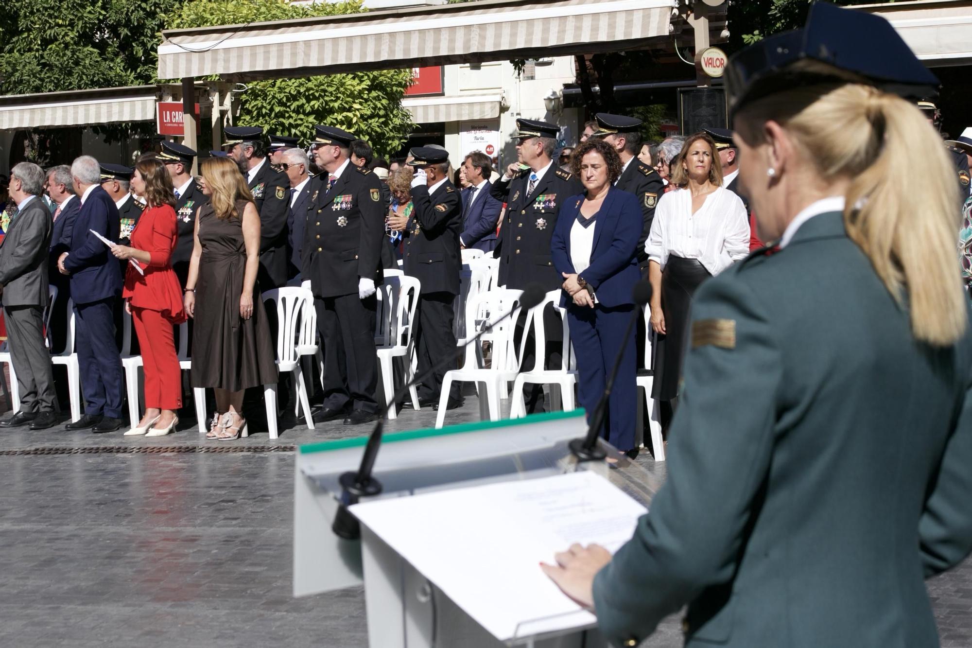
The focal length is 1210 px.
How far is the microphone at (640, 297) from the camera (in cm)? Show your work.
Opposite edges: (651, 286), (579, 462)
Actual size across the line of sight ≈ 34.2 cm
Size in pixels = √((651 - 579)² + (462 - 286)²) = 190 px
Distance = focal length × actual size / size in pixels = 1210 × 34.2 / 190 = 217.8 cm
